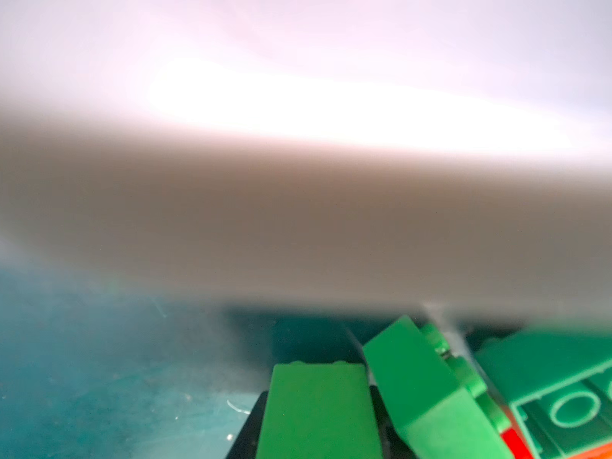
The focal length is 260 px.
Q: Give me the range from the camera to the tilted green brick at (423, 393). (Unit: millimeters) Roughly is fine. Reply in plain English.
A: Looks like 63 millimeters.
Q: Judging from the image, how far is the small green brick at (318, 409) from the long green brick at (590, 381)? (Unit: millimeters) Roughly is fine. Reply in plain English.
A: Approximately 80 millimeters.
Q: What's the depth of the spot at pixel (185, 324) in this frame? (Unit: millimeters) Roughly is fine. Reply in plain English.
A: Depth: 90 millimeters.
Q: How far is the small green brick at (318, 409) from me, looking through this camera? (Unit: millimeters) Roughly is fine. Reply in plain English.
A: 71 millimeters.
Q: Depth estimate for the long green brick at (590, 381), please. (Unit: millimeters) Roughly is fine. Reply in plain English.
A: Somewhere near 68 millimeters.
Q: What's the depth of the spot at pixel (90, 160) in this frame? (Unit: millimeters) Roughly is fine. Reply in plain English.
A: Somewhere near 75 millimeters.
